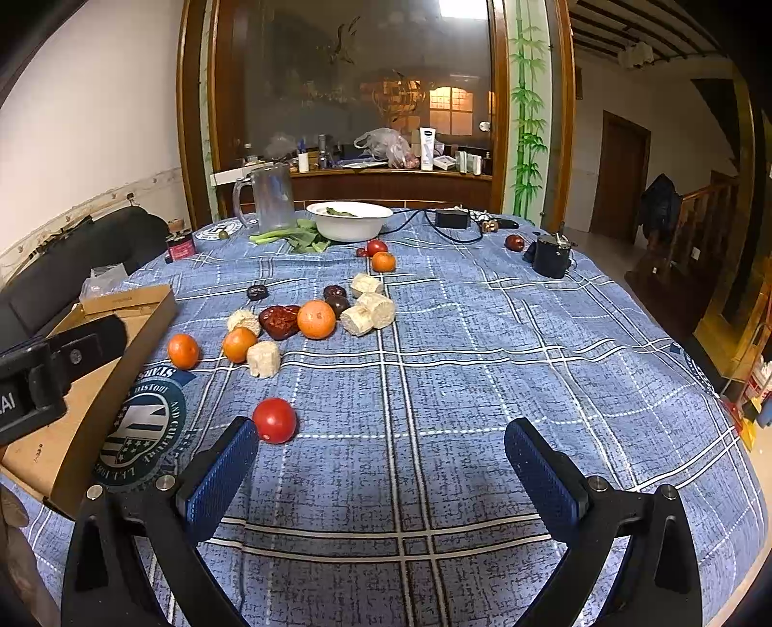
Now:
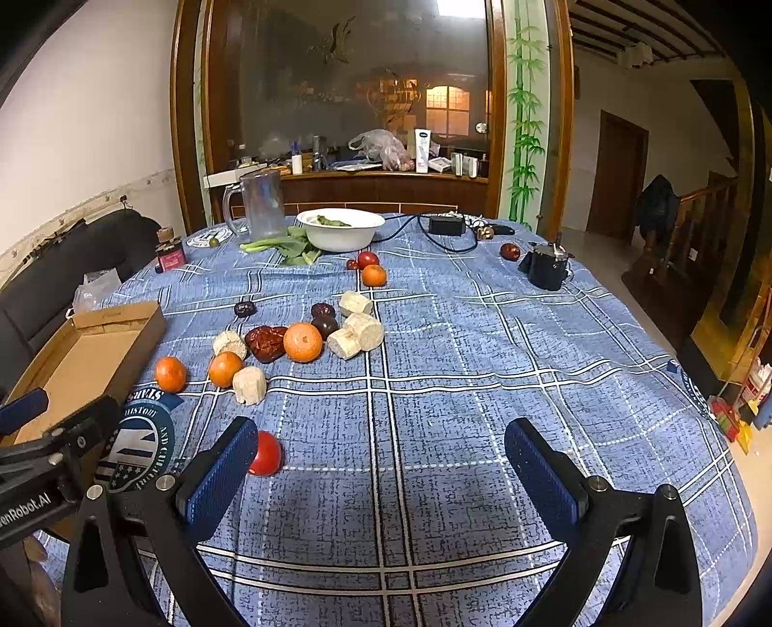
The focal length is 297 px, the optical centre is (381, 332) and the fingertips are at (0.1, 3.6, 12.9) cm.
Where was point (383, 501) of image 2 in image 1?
[399, 466]
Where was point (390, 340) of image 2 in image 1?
[401, 319]
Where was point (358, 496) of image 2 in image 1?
[373, 461]
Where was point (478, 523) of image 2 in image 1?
[494, 486]
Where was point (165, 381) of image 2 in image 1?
[178, 357]
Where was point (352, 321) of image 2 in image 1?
[364, 299]
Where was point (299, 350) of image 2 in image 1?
[313, 326]
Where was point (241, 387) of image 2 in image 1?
[256, 360]
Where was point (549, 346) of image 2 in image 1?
[554, 326]
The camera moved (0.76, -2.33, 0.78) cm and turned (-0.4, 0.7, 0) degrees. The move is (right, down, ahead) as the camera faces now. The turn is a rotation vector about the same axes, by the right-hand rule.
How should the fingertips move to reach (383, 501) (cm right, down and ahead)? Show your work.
Match in image 1: (399, 466)
Lens distortion: too large to triangulate
Depth by eye: about 16.1 cm
Right of the camera: about 0.2 cm
Down from the camera: about 10.4 cm
Offset = (right, down, depth) - fingertips = (0.2, 10.4, 16.1) - (0.1, 3.6, 12.9) = (0.1, 6.8, 3.2) cm
Between the fingers? no
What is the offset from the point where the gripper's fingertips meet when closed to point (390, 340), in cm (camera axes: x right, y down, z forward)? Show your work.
Match in image 1: (401, 319)
Lens distortion: small
With the camera's turn undone = (401, 319) rotated by (0.4, -0.7, 0) degrees = (397, 317)
Parallax in y = 317 - 340 = -23 px
Pixels from centre = 317 - 332 = -15 px
Depth = (focal length * move down - pixels from centre * move ahead) / parallax = (297 * (-2.33) - (-15) * 0.78) / (-23) = (-692.01 - (-11.7)) / (-23) = -680.31 / (-23) = 29.6 cm
Right of the camera = (x - centre x) * depth / focal length = (390 - 381) * 29.6 / 297 = 0.9 cm
Down from the camera = (y - centre y) * depth / focal length = (340 - 332) * 29.6 / 297 = 0.8 cm
Offset = (right, down, depth) - fingertips = (0.9, 0.8, 29.6) - (0.1, 3.6, 12.9) = (0.8, -2.8, 16.7) cm
Between the fingers? no
